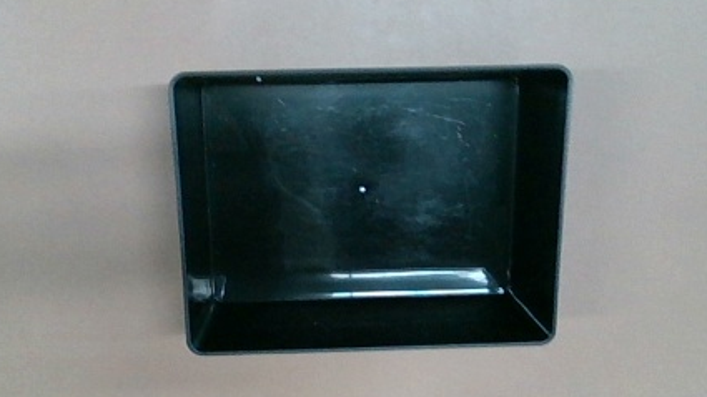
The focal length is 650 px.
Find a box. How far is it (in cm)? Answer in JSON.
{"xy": [371, 206], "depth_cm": 63.5}
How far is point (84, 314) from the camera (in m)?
0.655
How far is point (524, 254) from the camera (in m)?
0.619
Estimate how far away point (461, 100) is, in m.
0.612
